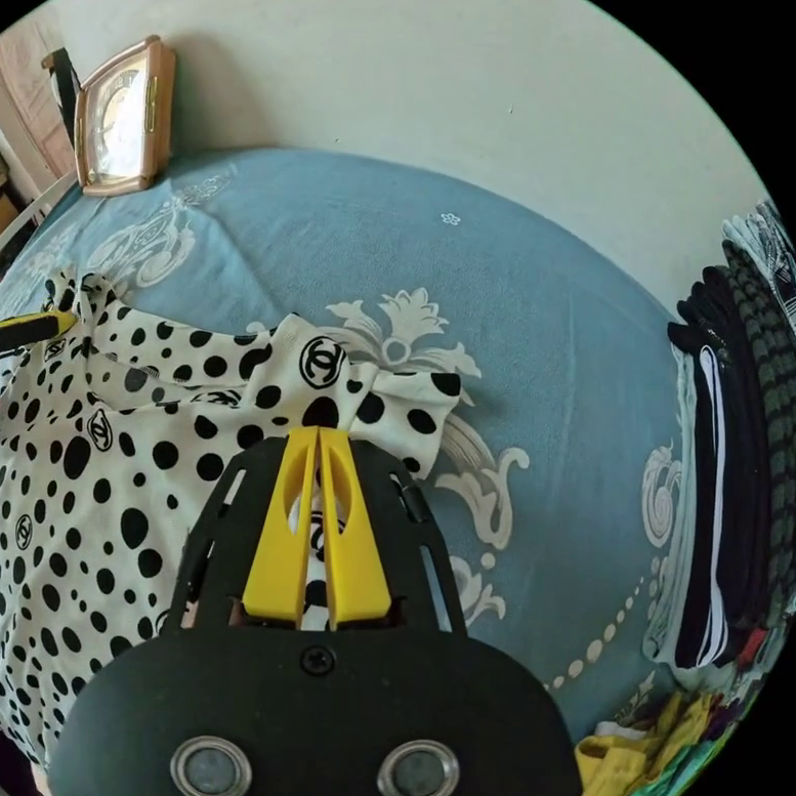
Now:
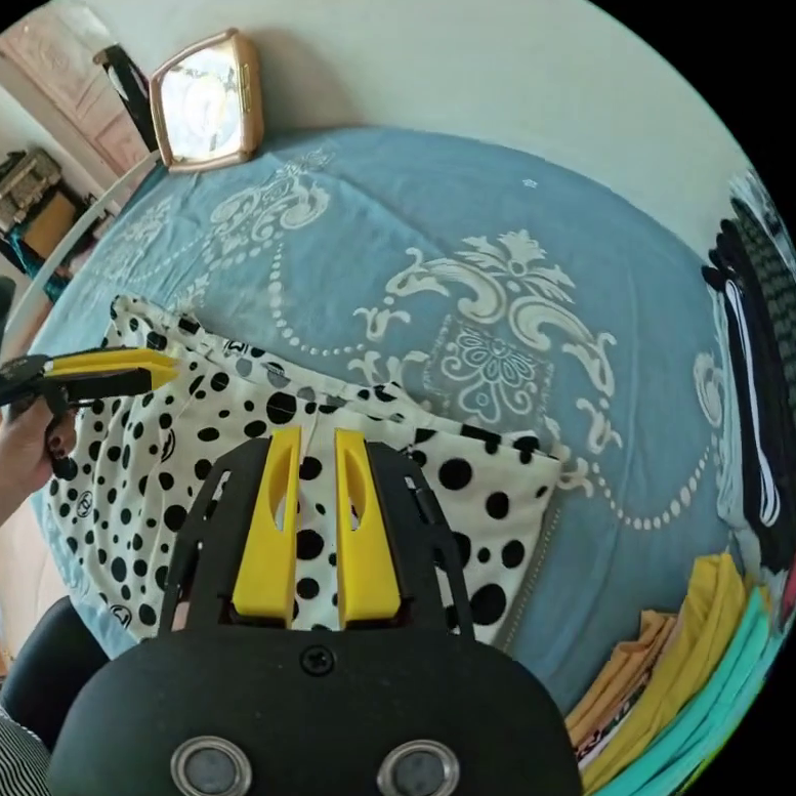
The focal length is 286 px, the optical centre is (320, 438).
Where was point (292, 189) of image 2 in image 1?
[165, 229]
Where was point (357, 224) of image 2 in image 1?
[205, 285]
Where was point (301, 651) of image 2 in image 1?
on the gripper
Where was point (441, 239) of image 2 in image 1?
[297, 307]
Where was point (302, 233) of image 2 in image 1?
[150, 292]
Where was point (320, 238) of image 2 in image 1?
[163, 303]
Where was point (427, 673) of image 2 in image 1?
on the gripper
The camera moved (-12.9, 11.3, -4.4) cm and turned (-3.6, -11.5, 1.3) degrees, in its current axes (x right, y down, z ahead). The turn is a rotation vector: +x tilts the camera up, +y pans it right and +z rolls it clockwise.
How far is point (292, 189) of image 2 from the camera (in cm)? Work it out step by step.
Match in image 1: (165, 229)
Lens distortion: too large to triangulate
Depth by eye ≈ 40.8 cm
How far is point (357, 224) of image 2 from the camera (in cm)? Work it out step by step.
Match in image 1: (205, 285)
Lens distortion: too large to triangulate
Depth by eye ≈ 34.0 cm
